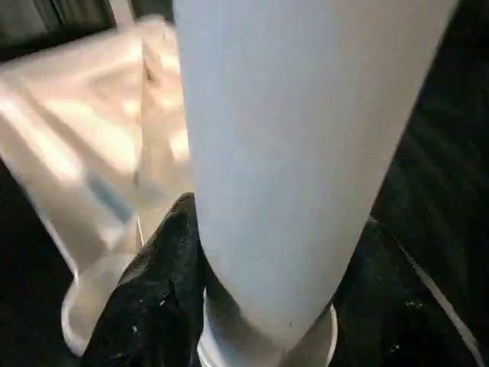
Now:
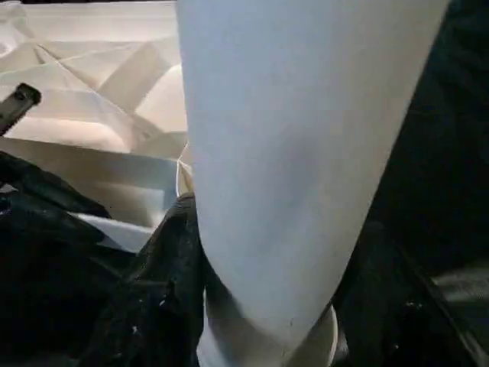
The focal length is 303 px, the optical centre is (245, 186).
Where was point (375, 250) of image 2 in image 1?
on the gripper
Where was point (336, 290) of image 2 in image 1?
on the gripper
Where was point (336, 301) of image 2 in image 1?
on the gripper
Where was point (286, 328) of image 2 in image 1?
moved
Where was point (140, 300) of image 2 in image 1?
on the gripper
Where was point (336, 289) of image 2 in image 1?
on the gripper
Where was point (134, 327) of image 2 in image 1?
on the gripper
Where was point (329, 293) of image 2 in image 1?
on the gripper
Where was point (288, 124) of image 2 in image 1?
out of view
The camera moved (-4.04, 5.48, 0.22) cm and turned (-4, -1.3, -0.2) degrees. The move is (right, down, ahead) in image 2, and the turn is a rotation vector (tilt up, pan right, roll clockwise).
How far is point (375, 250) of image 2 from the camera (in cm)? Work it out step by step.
Match in image 1: it moves with the camera, so can't triangulate
Depth by eye ≈ 6.8 cm
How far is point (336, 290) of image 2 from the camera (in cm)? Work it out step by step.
Match in image 1: it moves with the camera, so can't triangulate
Depth by eye ≈ 7.9 cm
